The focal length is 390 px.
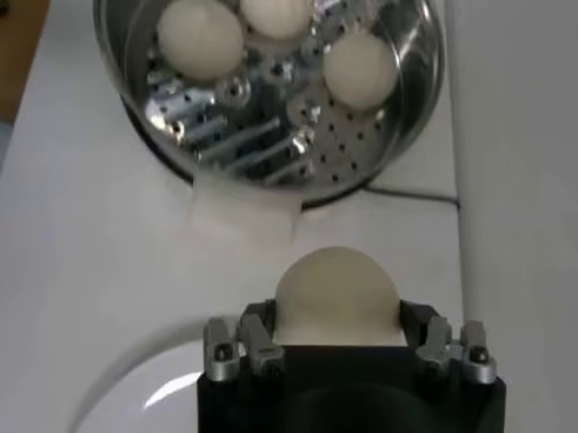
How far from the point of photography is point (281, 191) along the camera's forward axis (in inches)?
11.82

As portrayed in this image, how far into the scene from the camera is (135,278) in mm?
467

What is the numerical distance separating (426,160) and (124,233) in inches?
16.68

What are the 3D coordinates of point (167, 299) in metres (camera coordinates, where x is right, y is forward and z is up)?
(-0.140, 0.465, -0.097)

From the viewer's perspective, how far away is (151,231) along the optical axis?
1.591 ft

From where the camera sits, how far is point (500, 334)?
459mm

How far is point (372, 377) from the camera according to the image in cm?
14.9

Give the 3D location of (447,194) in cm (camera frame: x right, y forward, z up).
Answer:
(23.5, 55.9, 3.2)

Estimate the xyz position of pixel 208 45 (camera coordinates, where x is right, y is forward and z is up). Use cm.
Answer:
(-7.0, 35.3, 15.2)

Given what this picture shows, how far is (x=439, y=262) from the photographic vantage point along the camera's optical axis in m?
0.53

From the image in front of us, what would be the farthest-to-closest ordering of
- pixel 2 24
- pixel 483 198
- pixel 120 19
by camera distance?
pixel 2 24 > pixel 483 198 > pixel 120 19

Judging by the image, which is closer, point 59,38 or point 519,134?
point 519,134

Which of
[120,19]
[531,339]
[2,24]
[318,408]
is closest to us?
[318,408]

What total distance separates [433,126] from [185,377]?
486 millimetres

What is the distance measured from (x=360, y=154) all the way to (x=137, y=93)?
0.709 ft

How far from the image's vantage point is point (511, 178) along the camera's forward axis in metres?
0.47

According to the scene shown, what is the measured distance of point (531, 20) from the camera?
468 mm

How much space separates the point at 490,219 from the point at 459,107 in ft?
0.66

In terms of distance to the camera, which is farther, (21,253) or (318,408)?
(21,253)

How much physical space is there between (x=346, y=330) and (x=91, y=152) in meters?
0.42

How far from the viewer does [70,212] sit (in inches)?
18.76

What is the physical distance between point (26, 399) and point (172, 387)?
14.3 centimetres
